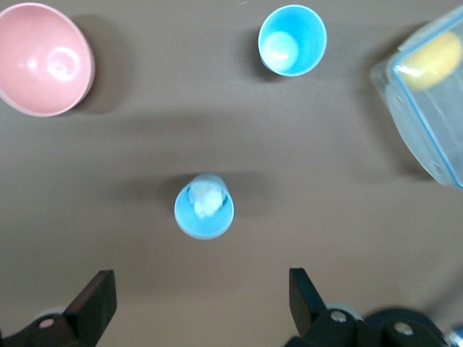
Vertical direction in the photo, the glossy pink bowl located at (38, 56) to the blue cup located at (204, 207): down.
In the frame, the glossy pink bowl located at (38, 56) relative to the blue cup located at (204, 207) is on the left.
